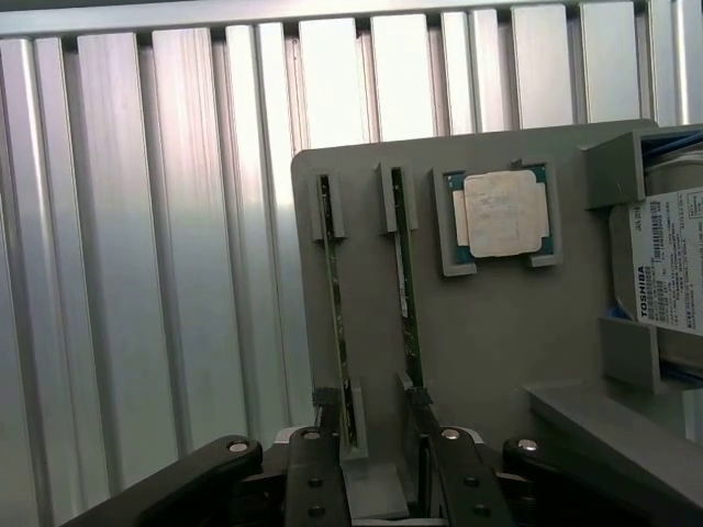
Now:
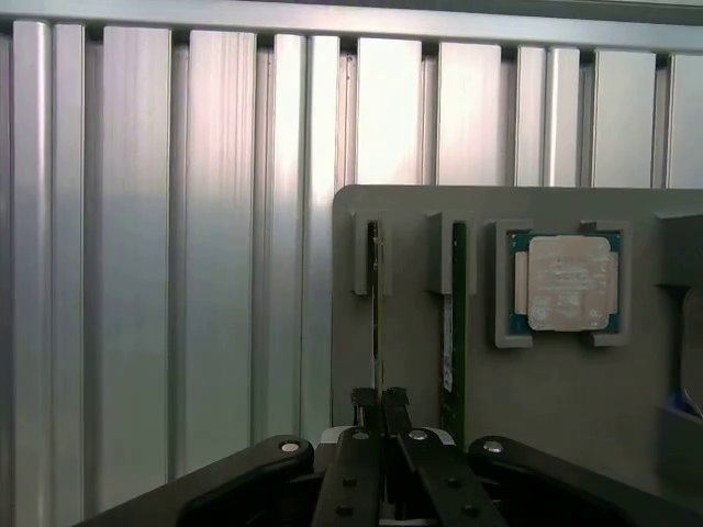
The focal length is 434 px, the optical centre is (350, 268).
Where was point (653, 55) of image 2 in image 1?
[563, 7]
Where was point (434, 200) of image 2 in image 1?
[377, 155]
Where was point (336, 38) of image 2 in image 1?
[279, 24]
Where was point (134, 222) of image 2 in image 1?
[122, 204]
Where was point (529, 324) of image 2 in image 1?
[472, 253]
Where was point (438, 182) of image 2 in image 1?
[382, 140]
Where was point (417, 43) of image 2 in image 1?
[351, 20]
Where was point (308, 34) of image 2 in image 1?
[254, 23]
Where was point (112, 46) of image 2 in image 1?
[86, 54]
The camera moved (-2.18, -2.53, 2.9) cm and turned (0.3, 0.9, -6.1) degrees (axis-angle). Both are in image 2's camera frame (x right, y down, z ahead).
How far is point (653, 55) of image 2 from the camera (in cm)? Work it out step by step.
In image 1: (563, 7)
Lens distortion: small
With the camera's turn undone = (563, 7) rotated by (-0.3, -0.9, 6.1) degrees = (580, 36)
Parallax in x = 580 - 653 = -73 px
Pixels from centre = 580 - 350 = 230 px
Depth = (focal length * move right - pixels from centre * move ahead) / parallax = (434 * (-2.18) - 230 * 2.9) / (-73) = (-946.12 - 667) / (-73) = -1613.12 / (-73) = 22.1 cm
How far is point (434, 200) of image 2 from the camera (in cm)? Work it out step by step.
In image 1: (377, 155)
Lens distortion: small
With the camera's turn undone = (377, 155) rotated by (-0.3, -0.9, 6.1) degrees = (382, 161)
Parallax in x = 382 - 434 = -52 px
Pixels from centre = 382 - 350 = 32 px
Depth = (focal length * move right - pixels from centre * move ahead) / parallax = (434 * (-2.18) - 32 * 2.9) / (-52) = (-946.12 - 92.8) / (-52) = -1038.92 / (-52) = 20.0 cm
